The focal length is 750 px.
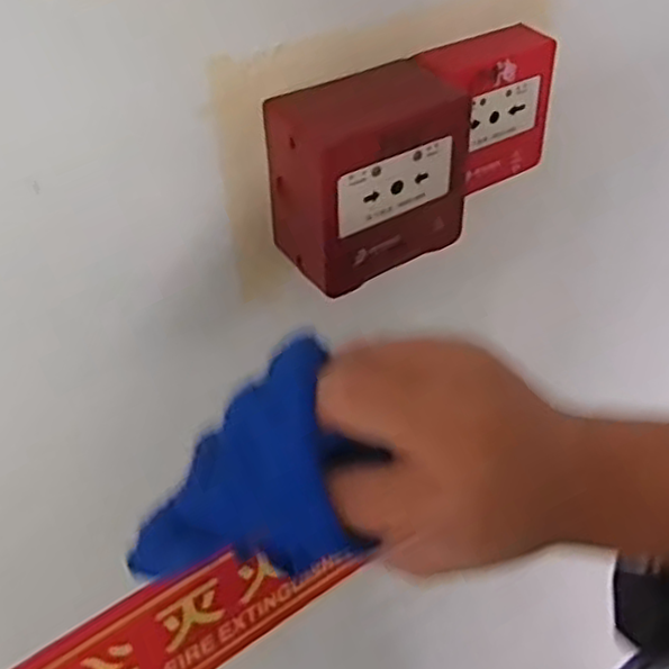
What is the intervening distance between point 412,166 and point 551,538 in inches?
6.77

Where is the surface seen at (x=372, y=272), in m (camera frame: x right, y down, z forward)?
(0.020, -0.035, 0.376)

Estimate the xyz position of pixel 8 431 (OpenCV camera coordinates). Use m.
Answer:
(-0.168, 0.043, 0.420)

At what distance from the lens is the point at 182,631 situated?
56.3 centimetres

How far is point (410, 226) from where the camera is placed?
0.374 m

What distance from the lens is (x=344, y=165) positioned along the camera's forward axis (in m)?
0.329

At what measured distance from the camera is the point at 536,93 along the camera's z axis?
0.414 metres

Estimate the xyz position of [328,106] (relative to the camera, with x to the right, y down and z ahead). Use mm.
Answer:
(-2, -111, 344)

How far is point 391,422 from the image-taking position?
25.9cm

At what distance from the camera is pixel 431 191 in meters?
0.371

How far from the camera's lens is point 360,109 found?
34.4 cm

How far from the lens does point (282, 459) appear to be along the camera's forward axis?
10.06 inches

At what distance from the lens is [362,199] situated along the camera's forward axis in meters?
0.349
